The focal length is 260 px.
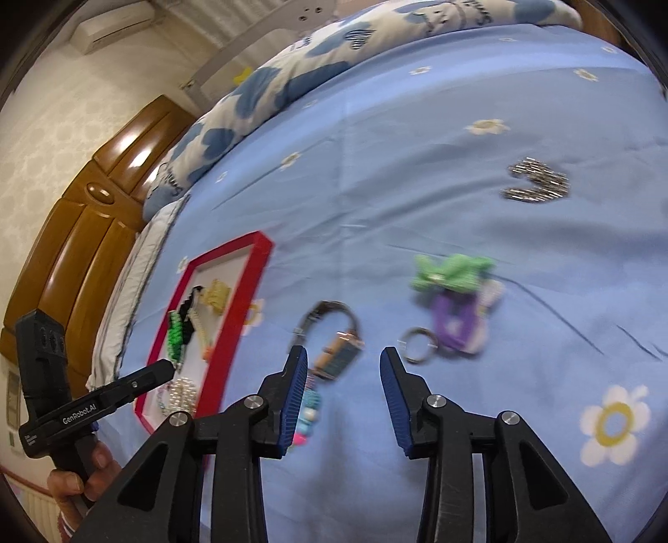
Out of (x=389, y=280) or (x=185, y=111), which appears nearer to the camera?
(x=389, y=280)

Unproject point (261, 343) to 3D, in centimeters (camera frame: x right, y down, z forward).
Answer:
(-7.5, 5.5, 23.7)

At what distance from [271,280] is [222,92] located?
5.710ft

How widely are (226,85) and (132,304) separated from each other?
59.06 inches

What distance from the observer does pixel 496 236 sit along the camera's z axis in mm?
163

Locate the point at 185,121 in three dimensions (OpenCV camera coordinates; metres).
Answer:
(-1.024, -1.100, 1.224)

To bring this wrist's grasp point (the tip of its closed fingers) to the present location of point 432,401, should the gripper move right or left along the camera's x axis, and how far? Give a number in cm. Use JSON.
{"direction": "right", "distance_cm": 3.1}

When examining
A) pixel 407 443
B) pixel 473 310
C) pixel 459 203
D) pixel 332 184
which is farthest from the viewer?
pixel 332 184

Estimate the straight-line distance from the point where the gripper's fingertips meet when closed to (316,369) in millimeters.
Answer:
50

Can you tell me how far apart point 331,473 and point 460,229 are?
0.201 m

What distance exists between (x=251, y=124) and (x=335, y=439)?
3.012 feet

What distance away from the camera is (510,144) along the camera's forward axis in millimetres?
189

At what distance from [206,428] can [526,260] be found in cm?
19.6

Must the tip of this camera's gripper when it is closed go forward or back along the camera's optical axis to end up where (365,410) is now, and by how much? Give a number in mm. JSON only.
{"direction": "forward", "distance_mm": 24}

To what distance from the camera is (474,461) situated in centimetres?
10.1

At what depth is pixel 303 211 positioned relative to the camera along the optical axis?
312 millimetres

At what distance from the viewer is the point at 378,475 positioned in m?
0.123

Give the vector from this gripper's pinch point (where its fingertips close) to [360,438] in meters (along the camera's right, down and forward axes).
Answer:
(0.013, 0.061, 0.014)

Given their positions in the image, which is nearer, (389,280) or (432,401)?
(432,401)

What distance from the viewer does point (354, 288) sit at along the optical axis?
0.692 feet

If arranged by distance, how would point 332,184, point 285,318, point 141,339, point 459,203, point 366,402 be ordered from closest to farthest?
point 366,402 → point 459,203 → point 285,318 → point 332,184 → point 141,339

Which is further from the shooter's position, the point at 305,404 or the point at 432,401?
the point at 305,404

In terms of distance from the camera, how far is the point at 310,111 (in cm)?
53.0

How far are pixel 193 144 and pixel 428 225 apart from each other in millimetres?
996

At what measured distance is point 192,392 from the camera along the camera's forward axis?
0.249 metres

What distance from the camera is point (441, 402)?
0.253ft

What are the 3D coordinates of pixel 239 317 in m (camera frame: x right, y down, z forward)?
(-0.107, 0.033, 0.259)
